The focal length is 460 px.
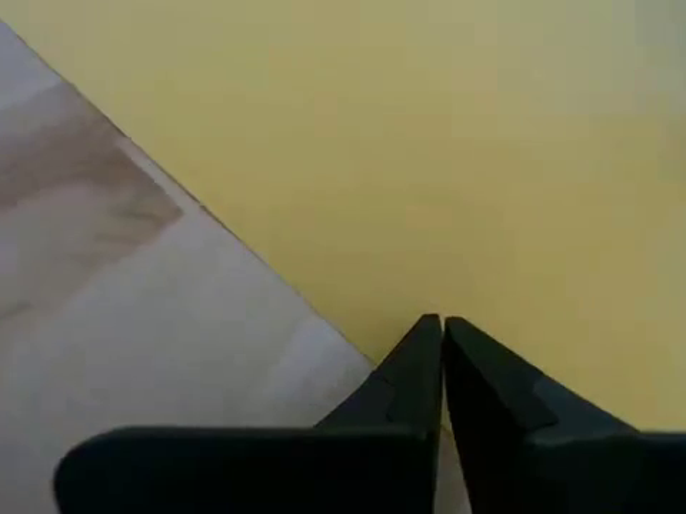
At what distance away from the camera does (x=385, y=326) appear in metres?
0.105

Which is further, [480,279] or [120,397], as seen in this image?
[480,279]

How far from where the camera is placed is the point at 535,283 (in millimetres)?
117

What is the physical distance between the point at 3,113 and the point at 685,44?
214 millimetres

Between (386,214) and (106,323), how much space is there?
6.4 centimetres

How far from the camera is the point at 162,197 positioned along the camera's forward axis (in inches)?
4.03

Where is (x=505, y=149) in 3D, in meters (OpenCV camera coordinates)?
(0.047, -0.031, 0.129)

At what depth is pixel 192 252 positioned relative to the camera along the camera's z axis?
99mm

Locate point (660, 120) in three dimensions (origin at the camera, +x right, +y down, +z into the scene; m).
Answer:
(0.108, -0.046, 0.147)

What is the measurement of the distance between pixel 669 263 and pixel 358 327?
3.79 inches

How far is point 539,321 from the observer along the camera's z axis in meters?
0.113

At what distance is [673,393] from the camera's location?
113 millimetres

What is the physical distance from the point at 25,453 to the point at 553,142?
14.4cm

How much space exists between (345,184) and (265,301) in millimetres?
36

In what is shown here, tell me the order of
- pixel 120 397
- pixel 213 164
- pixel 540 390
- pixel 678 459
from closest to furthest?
pixel 678 459 → pixel 540 390 → pixel 120 397 → pixel 213 164

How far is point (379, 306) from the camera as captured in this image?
0.106 meters

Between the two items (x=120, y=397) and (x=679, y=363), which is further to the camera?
(x=679, y=363)

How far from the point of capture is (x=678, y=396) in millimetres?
112

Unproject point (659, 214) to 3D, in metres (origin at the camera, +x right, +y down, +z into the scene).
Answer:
(0.097, -0.013, 0.132)

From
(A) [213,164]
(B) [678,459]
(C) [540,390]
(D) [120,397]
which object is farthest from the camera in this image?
(A) [213,164]

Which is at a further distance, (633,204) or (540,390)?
(633,204)

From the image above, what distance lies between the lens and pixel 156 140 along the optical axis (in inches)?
4.21

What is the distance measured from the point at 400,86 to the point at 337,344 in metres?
0.075
